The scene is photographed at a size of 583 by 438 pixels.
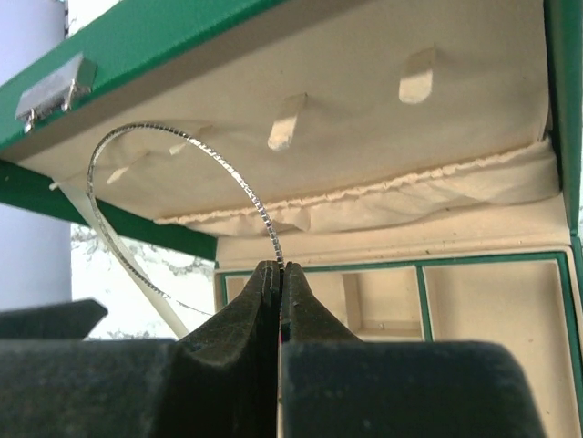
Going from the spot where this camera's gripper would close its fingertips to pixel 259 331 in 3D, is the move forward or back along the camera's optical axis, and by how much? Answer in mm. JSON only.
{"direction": "back", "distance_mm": 66}

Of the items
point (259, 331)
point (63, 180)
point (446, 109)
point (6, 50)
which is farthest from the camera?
point (6, 50)

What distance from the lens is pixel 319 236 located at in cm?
24.7

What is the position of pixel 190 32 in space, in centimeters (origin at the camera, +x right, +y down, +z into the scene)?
(-2.0, -3.7, 8.0)

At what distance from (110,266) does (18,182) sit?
306mm

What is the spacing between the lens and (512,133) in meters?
0.14

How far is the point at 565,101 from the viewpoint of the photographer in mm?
95

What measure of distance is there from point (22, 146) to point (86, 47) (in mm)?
95

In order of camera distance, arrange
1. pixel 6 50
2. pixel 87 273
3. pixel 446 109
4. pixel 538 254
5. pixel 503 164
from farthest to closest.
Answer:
pixel 6 50 → pixel 87 273 → pixel 538 254 → pixel 503 164 → pixel 446 109

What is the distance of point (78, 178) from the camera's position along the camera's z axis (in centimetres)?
20.4

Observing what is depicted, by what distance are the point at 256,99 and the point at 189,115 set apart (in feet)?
0.09

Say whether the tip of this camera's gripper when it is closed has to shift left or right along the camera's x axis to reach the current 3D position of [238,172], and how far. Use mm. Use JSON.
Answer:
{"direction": "left", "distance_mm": 19}

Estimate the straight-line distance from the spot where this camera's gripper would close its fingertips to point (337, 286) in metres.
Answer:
0.11

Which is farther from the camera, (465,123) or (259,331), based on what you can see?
(465,123)

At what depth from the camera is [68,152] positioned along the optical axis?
177 millimetres

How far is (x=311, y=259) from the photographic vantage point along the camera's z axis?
25.0 centimetres

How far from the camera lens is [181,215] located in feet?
0.80

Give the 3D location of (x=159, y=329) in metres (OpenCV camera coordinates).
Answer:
(-0.141, 0.119, 0.424)

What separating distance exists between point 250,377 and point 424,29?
0.09 meters

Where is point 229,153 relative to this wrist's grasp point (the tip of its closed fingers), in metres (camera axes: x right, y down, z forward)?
(-0.023, -0.047, 0.017)

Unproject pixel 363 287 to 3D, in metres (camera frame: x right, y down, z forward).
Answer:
(0.045, 0.043, 0.245)

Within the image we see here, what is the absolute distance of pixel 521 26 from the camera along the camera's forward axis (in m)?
0.10

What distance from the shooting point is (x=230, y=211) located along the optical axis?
225 millimetres

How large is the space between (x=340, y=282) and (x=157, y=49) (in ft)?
0.61

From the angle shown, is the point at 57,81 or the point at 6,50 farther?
the point at 6,50

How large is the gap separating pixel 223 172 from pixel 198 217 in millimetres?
62

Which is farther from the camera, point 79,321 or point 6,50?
point 6,50
